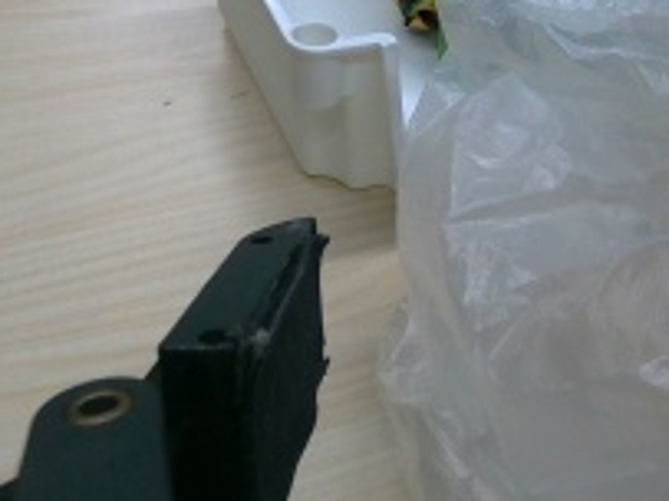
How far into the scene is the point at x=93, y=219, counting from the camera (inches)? 11.5 in
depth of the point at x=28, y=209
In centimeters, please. 29.6 cm
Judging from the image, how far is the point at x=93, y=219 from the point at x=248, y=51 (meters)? 0.104 m
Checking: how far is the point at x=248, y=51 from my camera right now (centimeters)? 33.5 cm
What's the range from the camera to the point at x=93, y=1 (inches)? 15.9 in
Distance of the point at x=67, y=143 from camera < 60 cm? yes
